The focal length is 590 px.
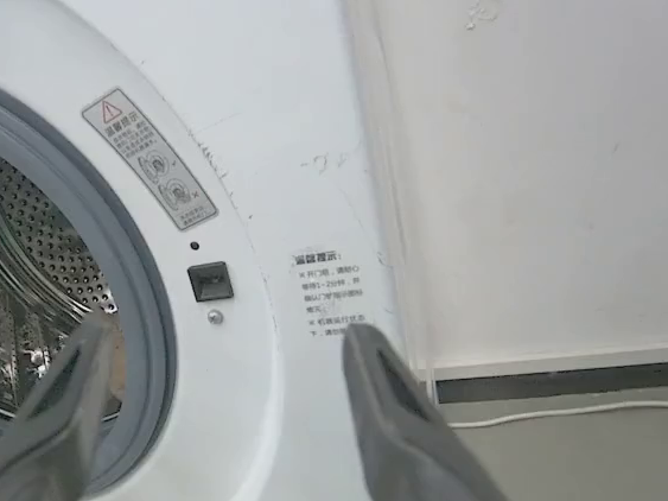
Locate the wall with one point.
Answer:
(643, 121)

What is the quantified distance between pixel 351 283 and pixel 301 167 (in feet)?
0.199

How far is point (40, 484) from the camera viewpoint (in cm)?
6.7

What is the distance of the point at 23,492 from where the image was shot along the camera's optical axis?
6.4cm

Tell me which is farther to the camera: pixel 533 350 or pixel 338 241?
pixel 533 350

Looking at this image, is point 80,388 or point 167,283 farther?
point 167,283

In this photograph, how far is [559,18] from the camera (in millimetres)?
736

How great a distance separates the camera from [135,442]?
0.365 metres

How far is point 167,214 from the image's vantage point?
0.304 m

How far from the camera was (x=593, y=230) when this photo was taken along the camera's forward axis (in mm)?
823

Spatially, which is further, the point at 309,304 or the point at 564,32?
the point at 564,32

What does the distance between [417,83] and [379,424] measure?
2.390 feet

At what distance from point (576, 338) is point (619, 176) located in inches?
9.05

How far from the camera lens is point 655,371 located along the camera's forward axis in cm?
87.8

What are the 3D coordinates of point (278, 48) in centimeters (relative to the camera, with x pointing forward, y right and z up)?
(25.2, -2.4, 8.4)

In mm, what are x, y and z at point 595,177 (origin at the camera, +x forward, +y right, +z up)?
(799, 312, 87)

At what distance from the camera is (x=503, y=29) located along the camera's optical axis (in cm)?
74.4

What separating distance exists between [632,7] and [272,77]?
61.2 cm
